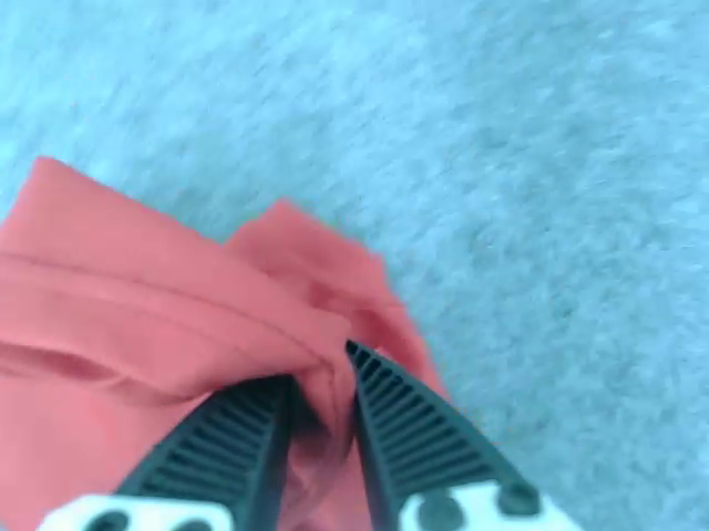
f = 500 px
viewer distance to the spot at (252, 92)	26.1 cm
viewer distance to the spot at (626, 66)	29.7 cm
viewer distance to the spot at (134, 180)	23.6 cm
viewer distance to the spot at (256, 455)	8.9 cm
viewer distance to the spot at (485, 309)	23.5 cm
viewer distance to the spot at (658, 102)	29.1 cm
